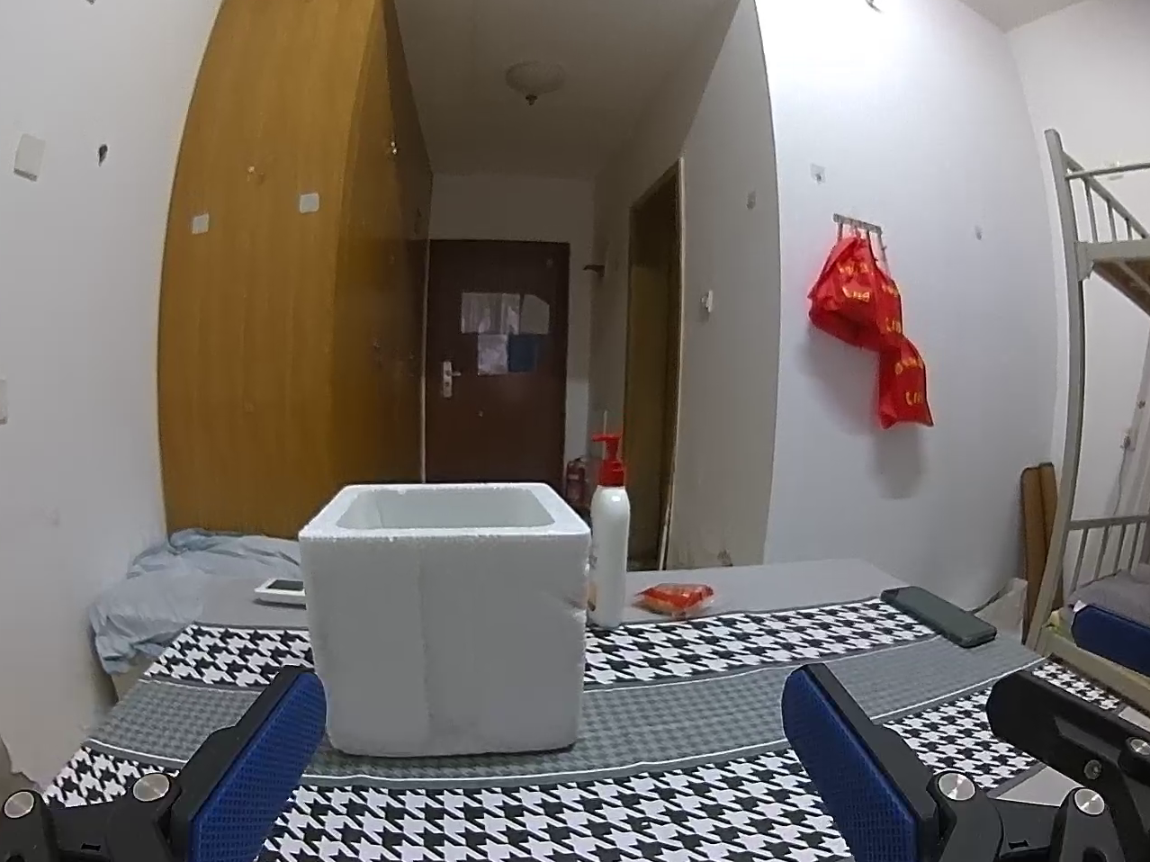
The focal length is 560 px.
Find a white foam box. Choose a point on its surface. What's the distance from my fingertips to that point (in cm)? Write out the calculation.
Where the fingertips would meet: pixel (551, 651), depth ≈ 13.1 cm
White foam box: pixel (445, 597), depth ≈ 32.3 cm
Ahead = object depth − fingertip depth = 32.3 − 13.1 = 19.2 cm
Right of the fingertips ≈ -6.3 cm
Down from the fingertips ≈ 1.9 cm
Straight-line distance = √(ahead² + right² + down²) = √(19.2² + (-6.3)² + 1.9²) = 20.3 cm
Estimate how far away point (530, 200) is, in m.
3.70
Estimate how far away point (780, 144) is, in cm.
132.2
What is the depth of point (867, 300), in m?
1.32
